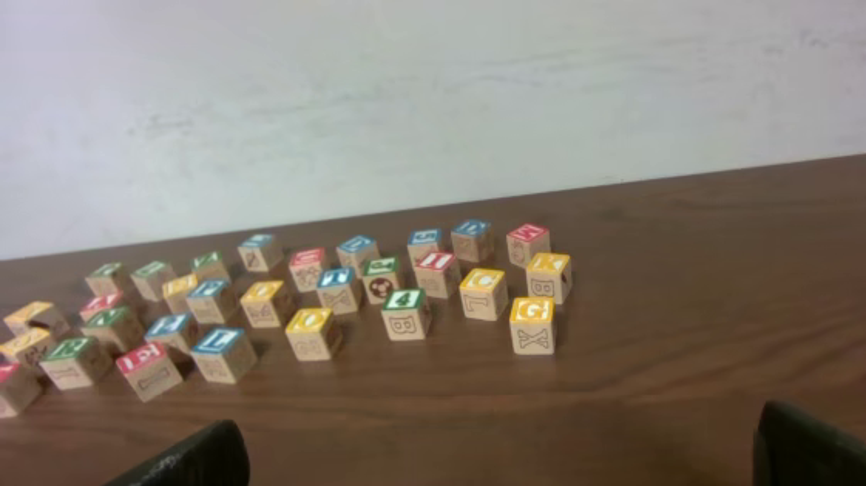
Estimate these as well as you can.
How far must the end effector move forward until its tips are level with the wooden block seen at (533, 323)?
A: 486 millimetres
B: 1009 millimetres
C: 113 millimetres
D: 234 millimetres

D

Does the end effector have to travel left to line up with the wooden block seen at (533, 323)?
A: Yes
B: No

B

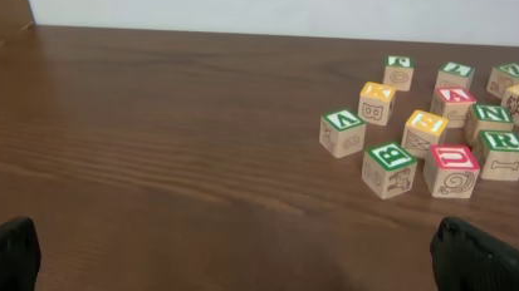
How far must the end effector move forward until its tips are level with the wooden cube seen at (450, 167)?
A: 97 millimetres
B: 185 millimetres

B

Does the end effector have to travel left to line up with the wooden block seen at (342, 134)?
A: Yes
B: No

B

